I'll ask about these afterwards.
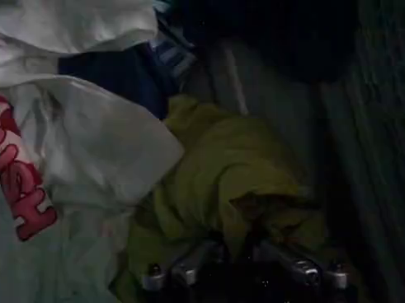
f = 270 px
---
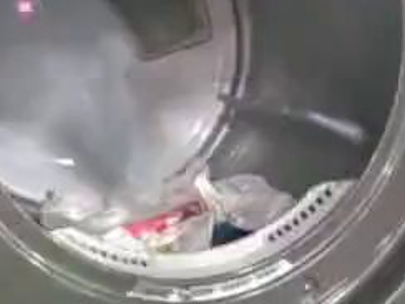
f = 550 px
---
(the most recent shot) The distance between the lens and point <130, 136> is 21.9 centimeters.
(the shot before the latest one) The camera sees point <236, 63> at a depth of 23.9 centimeters.
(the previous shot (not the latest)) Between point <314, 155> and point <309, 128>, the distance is 2.3 centimeters.
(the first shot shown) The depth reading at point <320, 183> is 21.9 centimeters.
